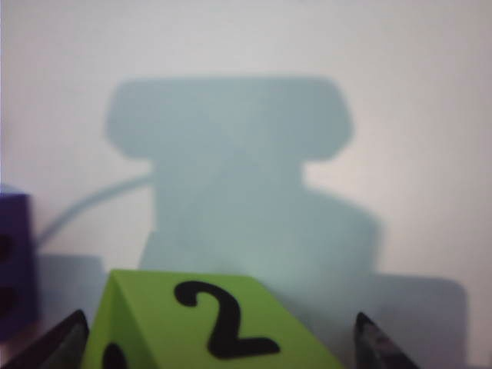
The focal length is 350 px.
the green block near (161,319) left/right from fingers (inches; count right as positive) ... -0.5
